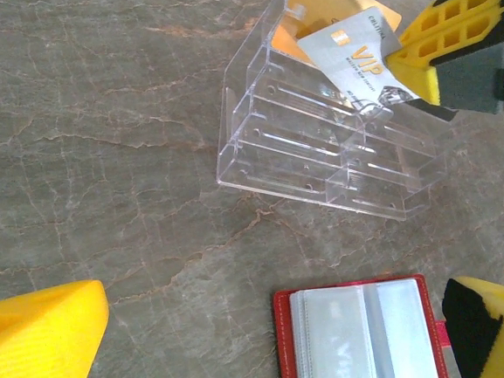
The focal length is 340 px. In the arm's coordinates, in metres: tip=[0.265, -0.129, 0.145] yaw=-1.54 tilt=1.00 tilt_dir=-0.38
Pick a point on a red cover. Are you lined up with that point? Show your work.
Red cover: at (283, 317)
Going straight down, the gripper lands at: (153, 312)
Offset right in the picture ≈ 0.085 m
Offset up in the picture ≈ -0.002 m
Picture right, in the arm's axes = (cos(yaw), sin(yaw)) = (cos(-1.54), sin(-1.54)) = (0.031, -1.000)
Picture up, in the arm's axes = (-sin(yaw), cos(yaw)) = (1.000, 0.031)
Move = offset right × picture right + offset up × picture up = 0.085 × (0.031, -1.000) + (-0.002) × (1.000, 0.031) = (0.001, -0.085) m
Goal = tip + move = (0.265, -0.129) + (0.001, -0.085) = (0.266, -0.214) m
Distance to move = √(0.001² + (-0.085)²) = 0.085 m
Lined up (within 0.02 m)? 0.085 ≥ 0.02, so no
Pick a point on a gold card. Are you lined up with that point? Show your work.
Gold card: at (323, 0)
Going straight down, the gripper lands at: (153, 312)
Offset right in the picture ≈ 0.060 m
Offset up in the picture ≈ 0.185 m
Picture right, in the arm's axes = (cos(yaw), sin(yaw)) = (cos(-1.54), sin(-1.54)) = (0.031, -1.000)
Picture up, in the arm's axes = (-sin(yaw), cos(yaw)) = (1.000, 0.031)
Move = offset right × picture right + offset up × picture up = 0.060 × (0.031, -1.000) + 0.185 × (1.000, 0.031) = (0.187, -0.054) m
Goal = tip + move = (0.265, -0.129) + (0.187, -0.054) = (0.452, -0.183) m
Distance to move = √(0.187² + (-0.054)²) = 0.195 m
Lined up (within 0.02 m)? 0.195 ≥ 0.02, so no
